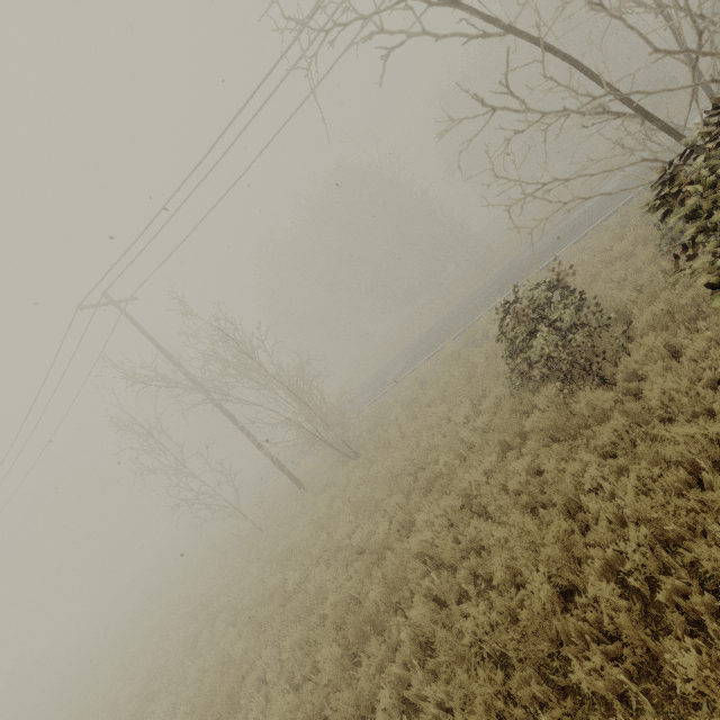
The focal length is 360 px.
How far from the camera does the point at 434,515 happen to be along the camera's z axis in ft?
26.3

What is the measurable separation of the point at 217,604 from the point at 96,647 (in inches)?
699

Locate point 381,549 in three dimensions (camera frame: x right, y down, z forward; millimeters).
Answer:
(498, 4303, 8172)

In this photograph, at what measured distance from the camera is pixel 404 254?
3312 cm

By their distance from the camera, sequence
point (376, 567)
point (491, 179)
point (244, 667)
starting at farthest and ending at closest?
point (491, 179) → point (244, 667) → point (376, 567)

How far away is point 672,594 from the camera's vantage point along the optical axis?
154 inches

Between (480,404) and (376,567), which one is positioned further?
(480,404)

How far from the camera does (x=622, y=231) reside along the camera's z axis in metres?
11.8

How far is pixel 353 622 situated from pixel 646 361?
23.6ft

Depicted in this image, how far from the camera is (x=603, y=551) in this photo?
4602mm

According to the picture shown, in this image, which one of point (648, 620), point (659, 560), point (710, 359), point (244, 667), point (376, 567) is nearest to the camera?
point (648, 620)

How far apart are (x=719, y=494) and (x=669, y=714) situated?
219 centimetres

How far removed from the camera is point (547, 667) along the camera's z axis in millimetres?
4320

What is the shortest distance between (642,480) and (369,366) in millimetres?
26737

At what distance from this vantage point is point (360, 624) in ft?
21.5

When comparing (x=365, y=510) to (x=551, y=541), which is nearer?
(x=551, y=541)

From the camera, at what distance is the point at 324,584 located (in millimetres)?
9016

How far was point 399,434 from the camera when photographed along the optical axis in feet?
41.7

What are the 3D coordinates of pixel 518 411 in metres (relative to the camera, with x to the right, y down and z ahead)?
(3.87, 1.25, 8.82)

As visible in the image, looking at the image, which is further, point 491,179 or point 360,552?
point 491,179
